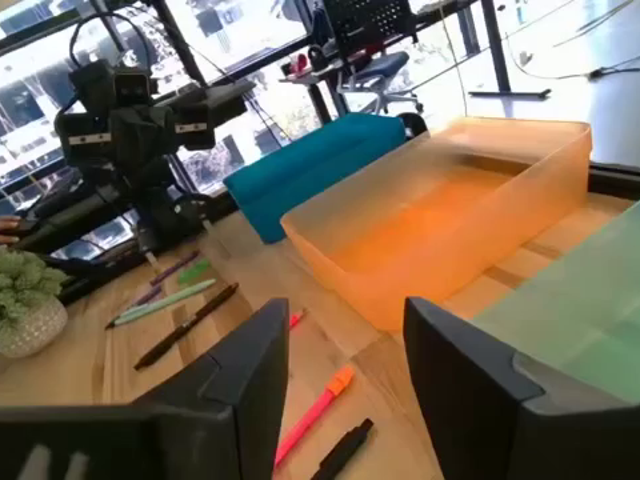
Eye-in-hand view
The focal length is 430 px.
Q1. In a straight line, is the pink pen at (339, 382) within 0.1 m of where the gripper's fingertips are? Return JSON.
A1. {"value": false}

Q2. Taking the orange bin at (434, 212) as reference, does the black pen at (159, 351) lie to the right or left of it in the picture? Return JSON.
A2. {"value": "left"}

Q3. Looking at the pink pen at (339, 382), would the orange bin at (434, 212) have to come closer to the camera or go farther from it to end up there? Return JSON.
A3. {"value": "closer"}

